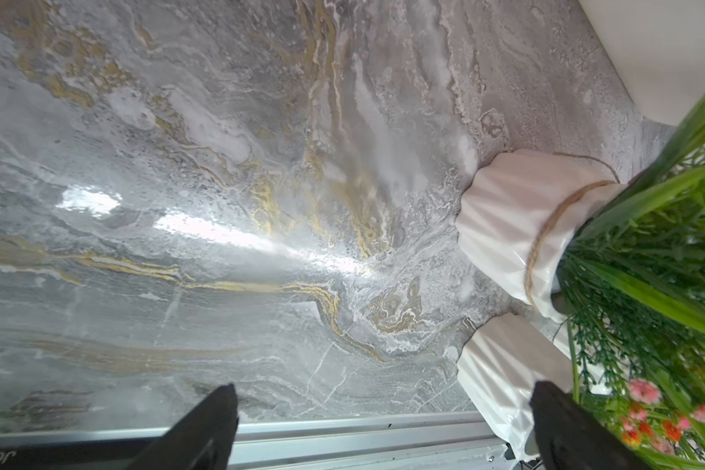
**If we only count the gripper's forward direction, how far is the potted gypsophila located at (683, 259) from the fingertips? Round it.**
roughly 0.03 m

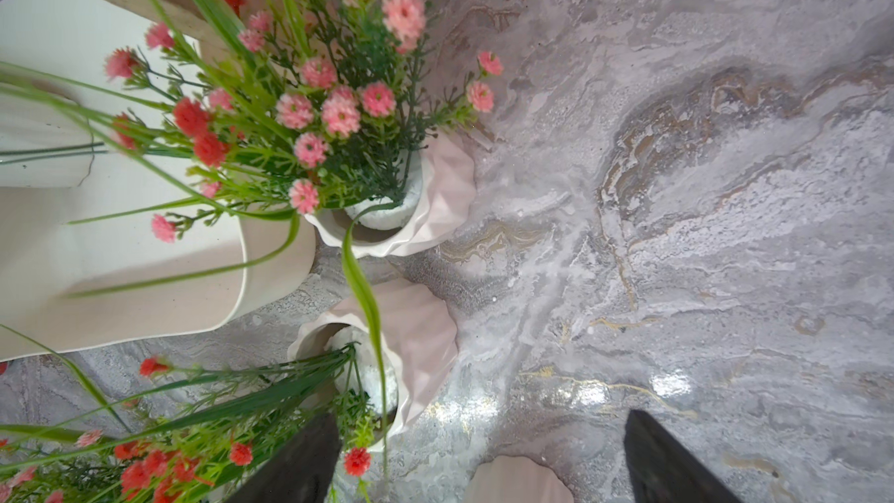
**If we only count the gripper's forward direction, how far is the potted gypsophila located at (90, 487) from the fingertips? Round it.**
roughly 0.04 m

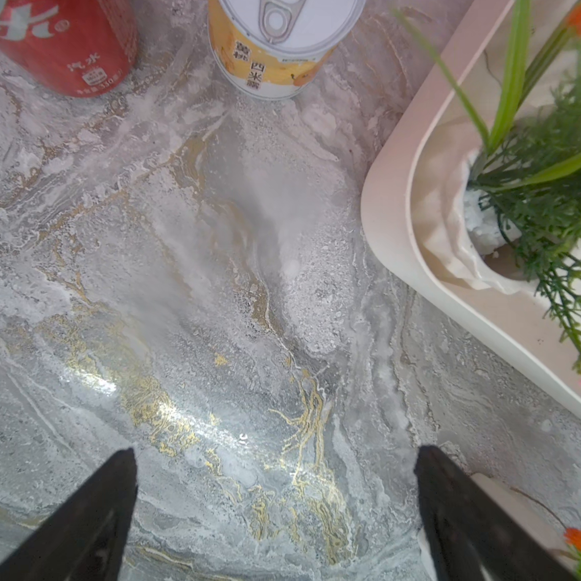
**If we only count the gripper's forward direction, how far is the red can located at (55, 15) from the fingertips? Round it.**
roughly 0.08 m

